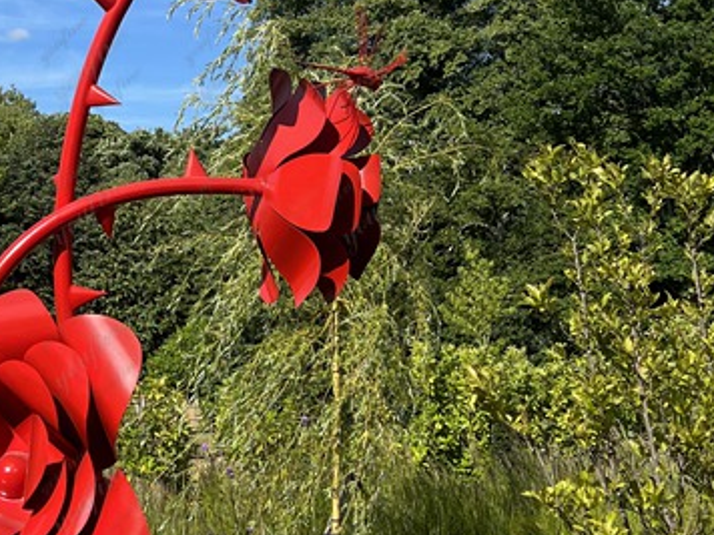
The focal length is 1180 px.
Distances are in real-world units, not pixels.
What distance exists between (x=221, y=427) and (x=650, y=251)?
3.09 meters

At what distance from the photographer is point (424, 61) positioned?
26131 millimetres

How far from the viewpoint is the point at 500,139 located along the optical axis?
75.4ft

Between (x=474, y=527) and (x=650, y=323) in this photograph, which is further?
(x=474, y=527)

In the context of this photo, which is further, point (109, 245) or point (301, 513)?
point (109, 245)

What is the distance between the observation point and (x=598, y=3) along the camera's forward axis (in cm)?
2430

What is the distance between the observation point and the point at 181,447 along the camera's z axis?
10.2 m

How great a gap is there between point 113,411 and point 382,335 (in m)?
2.71

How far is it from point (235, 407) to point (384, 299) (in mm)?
976

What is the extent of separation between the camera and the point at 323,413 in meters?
5.95

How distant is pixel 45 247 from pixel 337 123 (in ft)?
71.4

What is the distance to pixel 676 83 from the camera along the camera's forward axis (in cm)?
2346

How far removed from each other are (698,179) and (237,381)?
117 inches

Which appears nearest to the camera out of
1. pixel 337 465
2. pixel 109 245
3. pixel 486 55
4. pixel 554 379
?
pixel 554 379

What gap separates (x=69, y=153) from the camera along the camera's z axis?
380cm

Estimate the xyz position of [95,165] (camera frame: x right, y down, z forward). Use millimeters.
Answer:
(-6352, -2487, 28254)

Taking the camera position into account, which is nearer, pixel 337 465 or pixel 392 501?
pixel 337 465

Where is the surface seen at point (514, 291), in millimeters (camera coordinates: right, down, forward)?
(2705, 427, 21002)

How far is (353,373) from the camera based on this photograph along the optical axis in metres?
5.80

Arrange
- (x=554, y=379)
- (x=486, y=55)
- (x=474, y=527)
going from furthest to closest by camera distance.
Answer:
(x=486, y=55)
(x=474, y=527)
(x=554, y=379)

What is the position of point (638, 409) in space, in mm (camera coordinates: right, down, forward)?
(846, 433, 3689)

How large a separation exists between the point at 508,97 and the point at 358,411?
19404 mm

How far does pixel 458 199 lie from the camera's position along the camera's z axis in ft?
72.6
